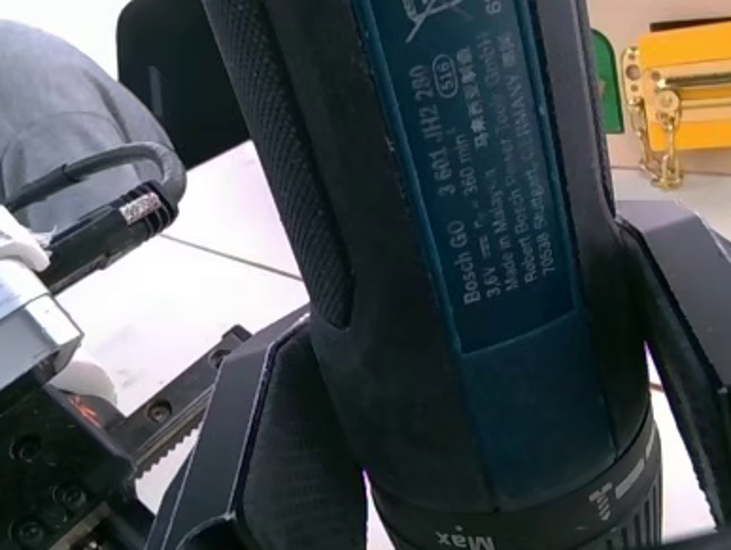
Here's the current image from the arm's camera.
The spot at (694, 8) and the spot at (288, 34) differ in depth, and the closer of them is the spot at (288, 34).
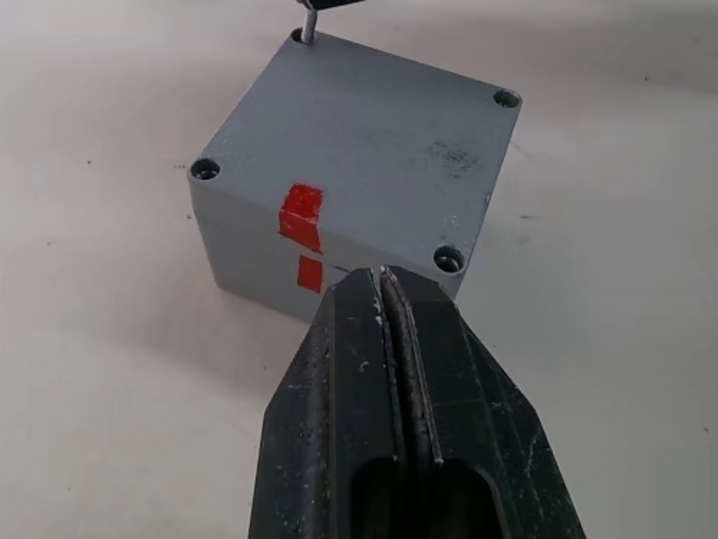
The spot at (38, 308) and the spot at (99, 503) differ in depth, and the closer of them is the spot at (99, 503).
